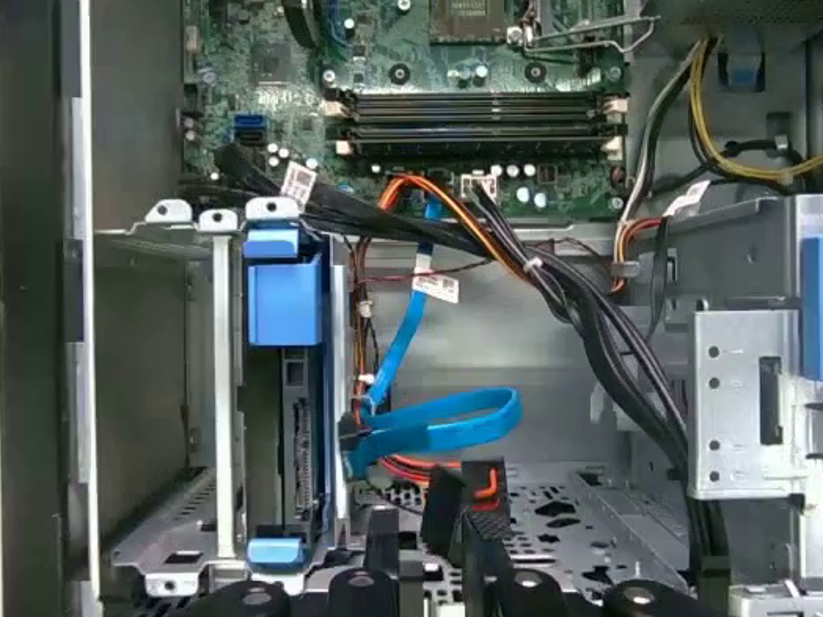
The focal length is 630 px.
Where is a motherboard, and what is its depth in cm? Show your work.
Location: (360, 47)
Edge pixels: (184, 68), (625, 68)
Size in pixels = 625 - 184 = 441 px
Physical size ≈ 24.3 cm
Depth = focal length · physical size / size in pixels = 630 · 24.3 / 441 = 34.7 cm
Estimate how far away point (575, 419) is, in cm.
35.9
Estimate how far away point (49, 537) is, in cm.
18.7
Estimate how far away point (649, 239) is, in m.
0.30
